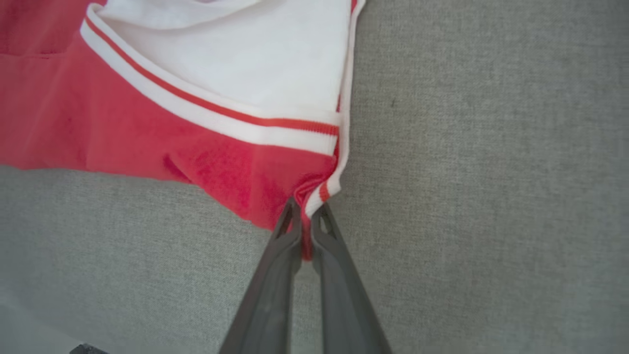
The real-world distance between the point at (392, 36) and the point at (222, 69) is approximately 85 mm.
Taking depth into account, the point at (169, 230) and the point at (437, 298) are 143 mm apart.
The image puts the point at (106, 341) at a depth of 153 mm.
